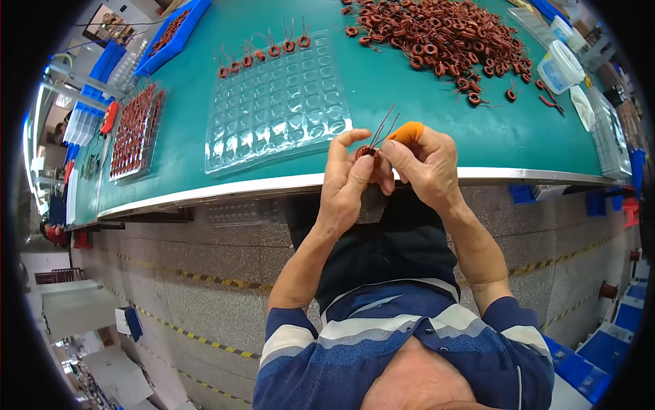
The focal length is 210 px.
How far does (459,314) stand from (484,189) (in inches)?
39.60

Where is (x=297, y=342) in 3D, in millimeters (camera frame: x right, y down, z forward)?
(-52, 178, 242)

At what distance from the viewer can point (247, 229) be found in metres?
1.103

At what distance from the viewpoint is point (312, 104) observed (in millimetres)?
331

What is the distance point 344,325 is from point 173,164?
502 millimetres

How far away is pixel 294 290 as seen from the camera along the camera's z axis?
0.323 meters

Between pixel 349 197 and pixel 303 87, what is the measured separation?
0.250 m

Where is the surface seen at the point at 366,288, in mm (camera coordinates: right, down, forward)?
(61, 153, 396)

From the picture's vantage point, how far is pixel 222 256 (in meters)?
1.108

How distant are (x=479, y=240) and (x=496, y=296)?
0.113 metres

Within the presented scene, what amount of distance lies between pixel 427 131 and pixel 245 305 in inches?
50.03

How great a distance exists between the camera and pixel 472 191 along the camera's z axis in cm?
96.2

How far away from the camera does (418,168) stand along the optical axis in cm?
19.6

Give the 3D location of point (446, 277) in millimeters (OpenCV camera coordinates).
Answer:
(268, 161, 440)

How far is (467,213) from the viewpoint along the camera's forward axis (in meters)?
0.228

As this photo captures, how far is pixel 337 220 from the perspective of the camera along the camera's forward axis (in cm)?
24.3

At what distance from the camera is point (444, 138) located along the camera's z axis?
0.606 ft

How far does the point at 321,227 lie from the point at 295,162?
0.140 m
